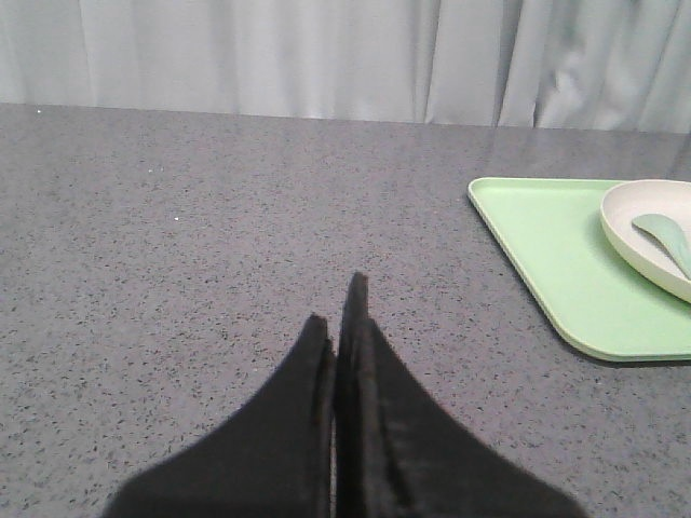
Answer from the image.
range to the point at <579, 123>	788 millimetres.
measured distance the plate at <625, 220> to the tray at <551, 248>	99 millimetres.
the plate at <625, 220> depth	523 millimetres.
